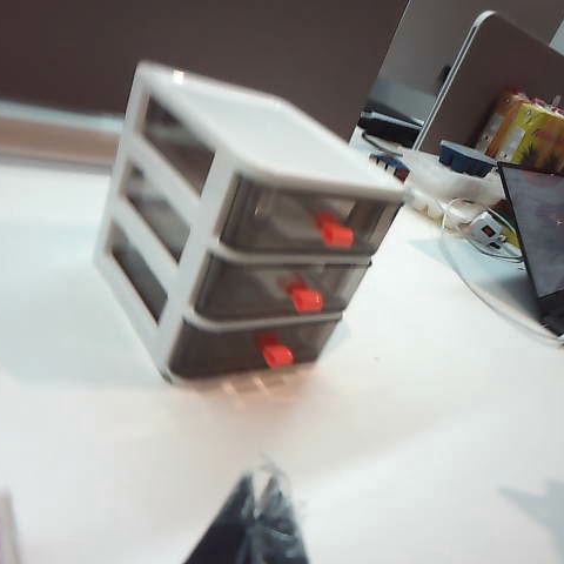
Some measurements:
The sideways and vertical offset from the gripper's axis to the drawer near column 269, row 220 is 17 mm to the left and 37 mm down.
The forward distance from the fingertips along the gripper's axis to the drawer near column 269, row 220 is 220 mm.
